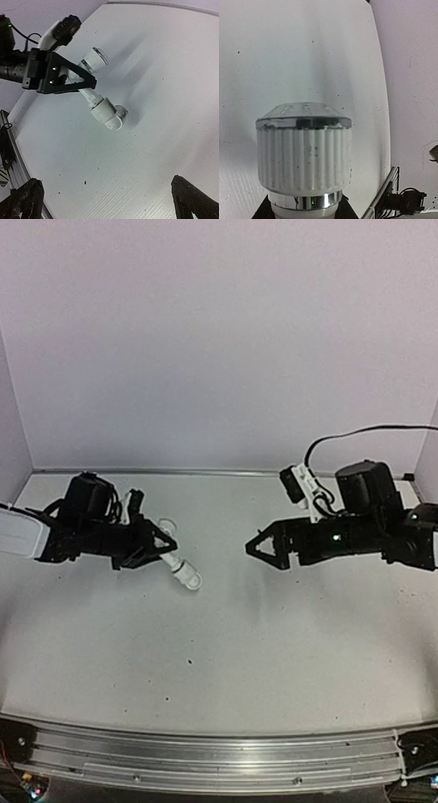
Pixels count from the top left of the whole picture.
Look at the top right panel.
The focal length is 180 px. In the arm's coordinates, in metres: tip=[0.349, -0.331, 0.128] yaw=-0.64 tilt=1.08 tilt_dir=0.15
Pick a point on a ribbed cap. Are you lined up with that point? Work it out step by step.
Ribbed cap: at (303, 155)
Where the gripper would land if lowered straight down: (219, 165)
Gap right in the image ~ -0.035 m (as if seen from straight overhead; perspective puts the point's pixel right of the landing spot)
Gap up in the image ~ 0.024 m
Image right, in the arm's axes = (cos(yaw), sin(yaw)) = (cos(-0.64), sin(-0.64)) = (0.802, -0.597)
Image up, in the arm's axes = (-sin(yaw), cos(yaw)) = (0.597, 0.802)
Move = gap right * image right + gap up * image up = -0.035 * (0.802, -0.597) + 0.024 * (0.597, 0.802) = (-0.014, 0.040) m
Goal = tip + move = (0.349, -0.331) + (-0.014, 0.040) = (0.335, -0.291) m
Distance to move = sqrt((-0.014)**2 + 0.040**2) = 0.042 m
Lined up (within 0.02 m)? 0.042 >= 0.02, so no
